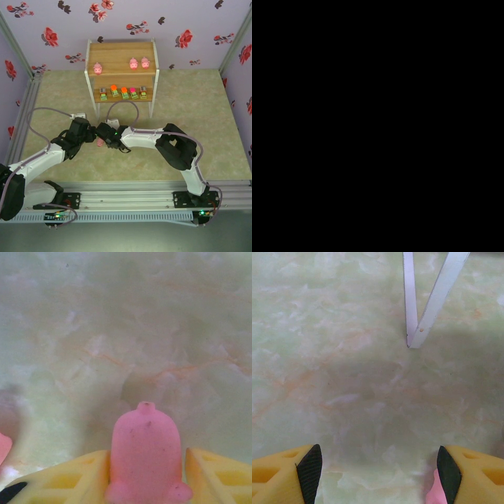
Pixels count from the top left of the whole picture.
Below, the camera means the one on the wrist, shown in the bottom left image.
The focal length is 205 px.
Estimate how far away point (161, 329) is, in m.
0.11
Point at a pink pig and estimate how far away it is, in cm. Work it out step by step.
Pixel: (144, 447)
Endpoints: (110, 452), (181, 452)
Size in the image = 181 − 110 = 71 px
True size ≈ 2.9 cm
Depth = focal length × true size / size in the image = 205 × 2.9 / 71 = 8.4 cm
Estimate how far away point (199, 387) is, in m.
0.11
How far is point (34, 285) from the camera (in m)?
0.11
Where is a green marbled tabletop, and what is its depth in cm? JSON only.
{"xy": [185, 330], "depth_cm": 10.8}
